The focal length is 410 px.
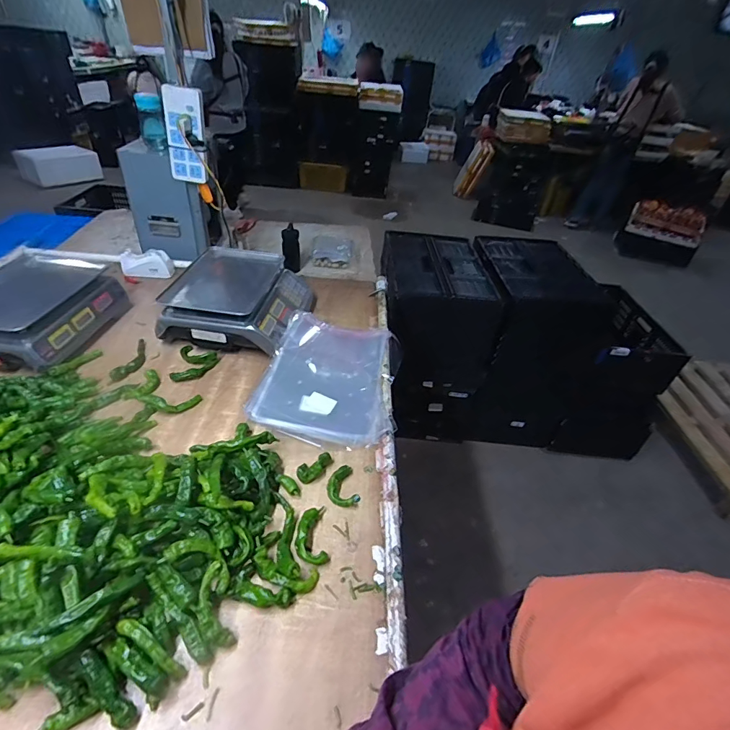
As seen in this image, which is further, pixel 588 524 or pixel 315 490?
pixel 588 524

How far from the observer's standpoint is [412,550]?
1.556 m

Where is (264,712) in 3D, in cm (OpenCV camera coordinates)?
(-12.5, 43.3, 51.2)

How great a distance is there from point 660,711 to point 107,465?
0.756 meters

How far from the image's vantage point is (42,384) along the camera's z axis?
2.890 feet

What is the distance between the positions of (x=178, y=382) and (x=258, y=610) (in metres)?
0.564

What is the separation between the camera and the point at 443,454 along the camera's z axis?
1.862 meters

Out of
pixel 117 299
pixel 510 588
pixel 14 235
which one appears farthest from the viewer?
pixel 14 235

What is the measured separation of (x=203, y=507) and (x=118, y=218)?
5.470 ft

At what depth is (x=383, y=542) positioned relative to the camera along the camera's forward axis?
69.6 cm

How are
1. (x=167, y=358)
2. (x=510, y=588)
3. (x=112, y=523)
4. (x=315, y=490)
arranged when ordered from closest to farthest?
(x=112, y=523) → (x=315, y=490) → (x=167, y=358) → (x=510, y=588)

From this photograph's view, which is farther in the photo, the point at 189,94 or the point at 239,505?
the point at 189,94

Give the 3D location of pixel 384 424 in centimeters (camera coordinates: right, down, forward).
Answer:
(4.3, 12.9, 88.8)

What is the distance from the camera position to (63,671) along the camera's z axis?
0.505 metres

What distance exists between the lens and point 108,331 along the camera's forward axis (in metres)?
1.101

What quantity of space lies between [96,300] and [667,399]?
8.655 feet

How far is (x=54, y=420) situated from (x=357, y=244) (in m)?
1.364

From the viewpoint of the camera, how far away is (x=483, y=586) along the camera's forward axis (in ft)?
5.350

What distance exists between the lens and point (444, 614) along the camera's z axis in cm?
140.6

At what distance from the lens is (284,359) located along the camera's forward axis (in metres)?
1.001

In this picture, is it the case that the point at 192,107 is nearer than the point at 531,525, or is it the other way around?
the point at 192,107

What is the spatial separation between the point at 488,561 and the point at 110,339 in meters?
1.536

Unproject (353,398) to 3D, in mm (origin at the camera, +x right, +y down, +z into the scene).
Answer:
(-26, 78, 958)
